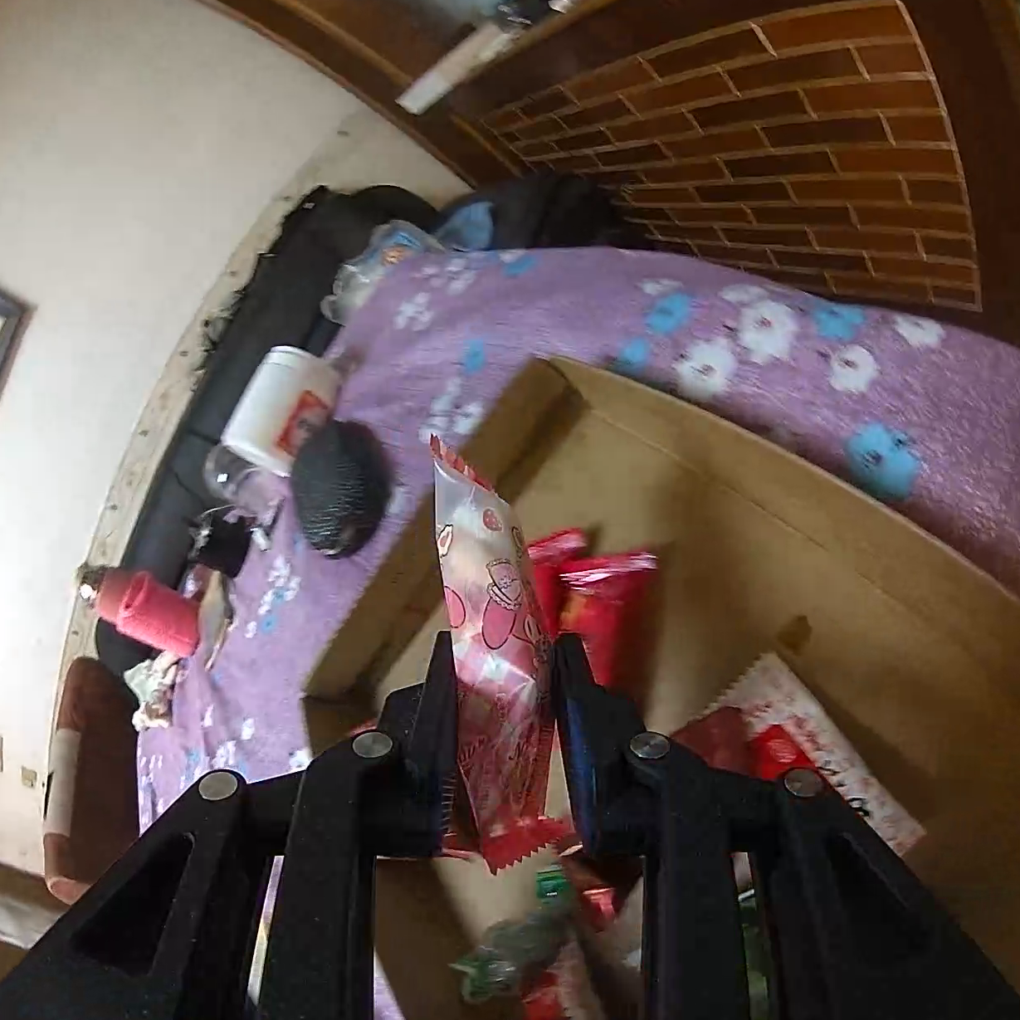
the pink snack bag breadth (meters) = 0.019
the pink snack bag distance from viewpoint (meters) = 0.103
